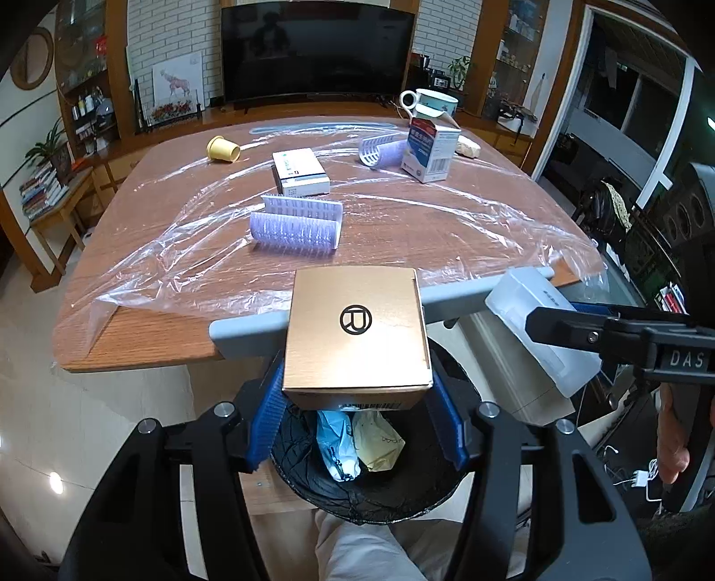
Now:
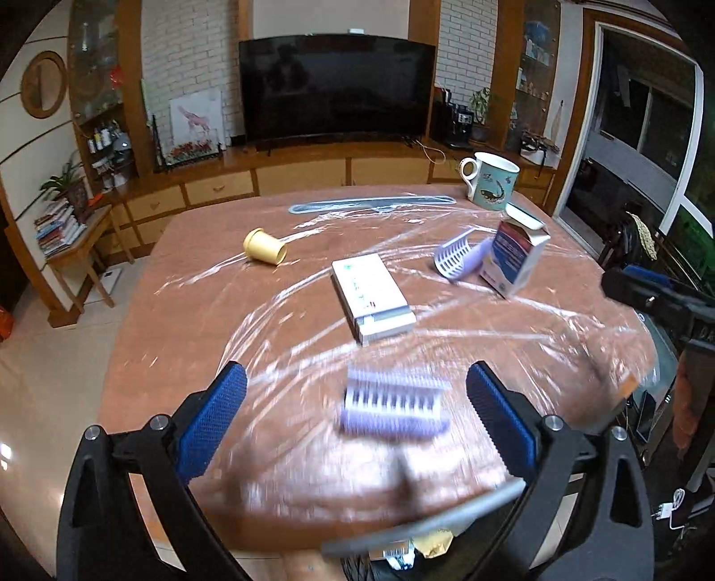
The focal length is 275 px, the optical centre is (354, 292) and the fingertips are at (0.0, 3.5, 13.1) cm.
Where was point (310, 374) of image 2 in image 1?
[240, 216]
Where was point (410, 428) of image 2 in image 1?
[310, 238]
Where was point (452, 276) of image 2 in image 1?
[373, 164]
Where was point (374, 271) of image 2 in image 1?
[304, 156]
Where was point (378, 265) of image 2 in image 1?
[308, 153]
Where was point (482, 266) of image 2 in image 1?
[402, 160]
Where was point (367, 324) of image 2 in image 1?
[289, 182]
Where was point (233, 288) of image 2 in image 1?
[194, 178]
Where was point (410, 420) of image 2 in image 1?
[310, 229]
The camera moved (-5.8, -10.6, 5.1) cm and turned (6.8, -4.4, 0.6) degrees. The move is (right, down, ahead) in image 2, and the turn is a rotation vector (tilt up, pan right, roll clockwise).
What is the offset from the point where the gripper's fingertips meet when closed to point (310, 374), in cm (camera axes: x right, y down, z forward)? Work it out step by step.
Same point in image 1: (240, 216)
Lens distortion: too large to triangulate
Estimated depth ≈ 20.7 cm
Right of the camera ≈ -3.4 cm
Down from the camera ≈ 6.4 cm
Offset = (right, down, depth) - fingertips = (-3.4, 6.4, 20.7) - (0.0, 3.5, 13.1) = (-3.4, 2.9, 7.6) cm
If I closed now, would that point be between the fingertips? no
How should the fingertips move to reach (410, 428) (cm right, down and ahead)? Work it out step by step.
Same point in image 1: (310, 238)
Lens distortion: too large to triangulate
Estimated depth ≈ 15.5 cm
Right of the camera ≈ 3.5 cm
Down from the camera ≈ 8.5 cm
Offset = (right, down, depth) - fingertips = (3.5, 8.5, 15.5) - (0.0, 3.5, 13.1) = (3.5, 5.0, 2.4) cm
If I closed now, would that point be between the fingertips? no
